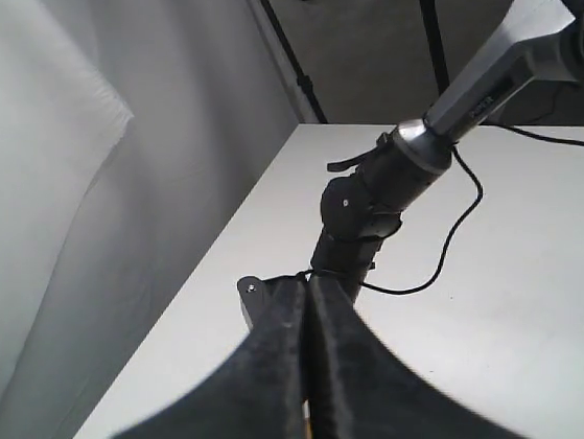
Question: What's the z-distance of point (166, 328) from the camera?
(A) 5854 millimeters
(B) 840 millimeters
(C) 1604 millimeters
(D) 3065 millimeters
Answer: (B)

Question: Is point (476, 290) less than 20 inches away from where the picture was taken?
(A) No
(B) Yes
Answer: (A)

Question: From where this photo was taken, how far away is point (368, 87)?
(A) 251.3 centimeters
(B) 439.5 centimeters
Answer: (A)

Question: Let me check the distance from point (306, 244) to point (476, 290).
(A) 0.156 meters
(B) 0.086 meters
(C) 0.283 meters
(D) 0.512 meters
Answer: (C)

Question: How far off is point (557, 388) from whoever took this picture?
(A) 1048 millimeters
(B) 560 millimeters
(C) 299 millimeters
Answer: (B)

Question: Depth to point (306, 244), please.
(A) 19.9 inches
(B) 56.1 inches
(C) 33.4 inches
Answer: (C)

